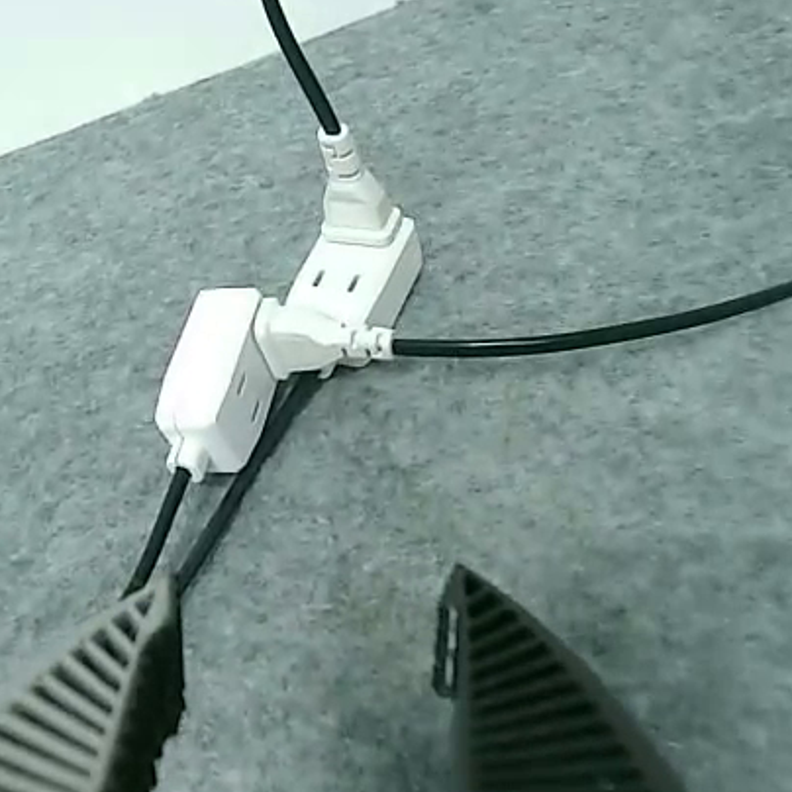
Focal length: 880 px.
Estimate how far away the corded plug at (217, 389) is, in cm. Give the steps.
Physical size ≈ 5.6 cm
Edge pixels: (188, 472), (253, 289)
Size in the image = √((253 − 188)² + (472 − 289)²) = 194 px
Depth = focal length × physical size ÷ size in the image = 880 × 5.6 ÷ 194 = 25.4 cm
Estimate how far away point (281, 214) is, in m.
0.34
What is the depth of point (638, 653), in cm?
19.5
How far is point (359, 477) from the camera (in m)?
0.25
